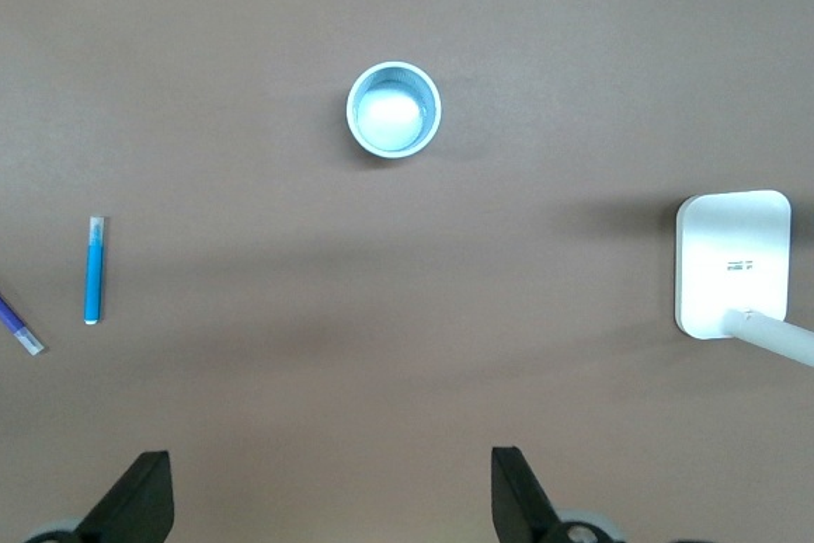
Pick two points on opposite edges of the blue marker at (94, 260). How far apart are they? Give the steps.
True size ≈ 13.1 cm
Edges: (92, 324), (97, 217)
Size in pixels = sqrt((97 - 92)^2 + (324 - 217)^2) = 107 px
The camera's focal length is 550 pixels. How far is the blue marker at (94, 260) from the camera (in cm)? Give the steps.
Depth = focal length * true size / size in pixels = 550 * 13.1 / 107 = 67.3 cm
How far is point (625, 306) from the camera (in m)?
0.64
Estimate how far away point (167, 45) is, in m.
0.60
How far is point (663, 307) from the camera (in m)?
0.64
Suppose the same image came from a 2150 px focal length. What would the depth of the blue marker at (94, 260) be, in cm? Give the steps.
Depth = focal length * true size / size in pixels = 2150 * 13.1 / 107 = 263.2 cm
